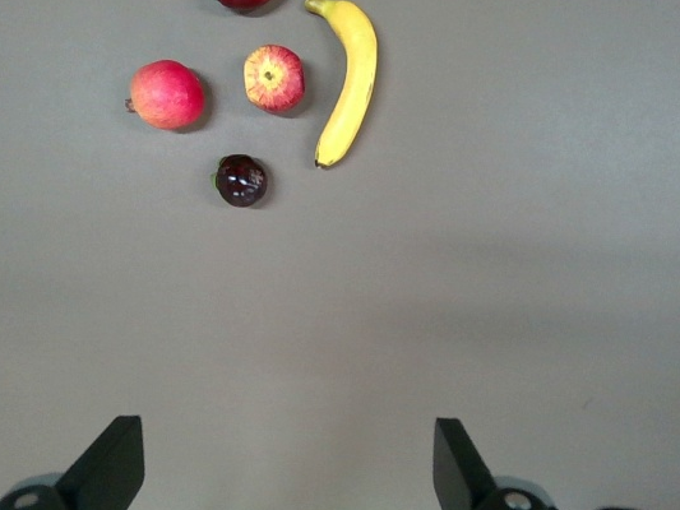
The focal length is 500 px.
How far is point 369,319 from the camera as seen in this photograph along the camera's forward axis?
635mm

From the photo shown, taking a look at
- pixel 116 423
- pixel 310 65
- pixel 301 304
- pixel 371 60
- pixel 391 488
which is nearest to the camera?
pixel 116 423

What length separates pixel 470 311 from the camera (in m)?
0.630

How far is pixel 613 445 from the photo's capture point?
0.658m

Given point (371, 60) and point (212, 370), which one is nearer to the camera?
point (371, 60)

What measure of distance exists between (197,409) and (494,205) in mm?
470

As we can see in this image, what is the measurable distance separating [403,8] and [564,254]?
1.149 feet

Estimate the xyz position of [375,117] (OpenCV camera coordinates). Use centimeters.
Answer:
(4.2, -16.3, 59.2)

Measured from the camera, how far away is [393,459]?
2.195ft

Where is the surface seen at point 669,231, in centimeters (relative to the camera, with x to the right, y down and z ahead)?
(39.5, -2.8, 60.6)

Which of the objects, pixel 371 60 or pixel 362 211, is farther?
pixel 362 211

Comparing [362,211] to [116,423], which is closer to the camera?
[116,423]

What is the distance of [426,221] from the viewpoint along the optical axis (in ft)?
2.006

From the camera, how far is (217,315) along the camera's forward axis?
63.8cm

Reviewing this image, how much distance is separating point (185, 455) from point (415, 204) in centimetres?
46.3

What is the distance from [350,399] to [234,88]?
42.1cm

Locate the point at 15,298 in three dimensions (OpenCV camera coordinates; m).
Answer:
(-0.434, 0.059, 0.639)

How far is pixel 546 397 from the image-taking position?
64.8 cm

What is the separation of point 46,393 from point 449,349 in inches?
21.70

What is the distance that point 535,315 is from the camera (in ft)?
2.062

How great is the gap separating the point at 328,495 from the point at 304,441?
3.43 inches

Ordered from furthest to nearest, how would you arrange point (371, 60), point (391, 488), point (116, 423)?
point (391, 488)
point (371, 60)
point (116, 423)

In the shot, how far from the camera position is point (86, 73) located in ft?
1.926
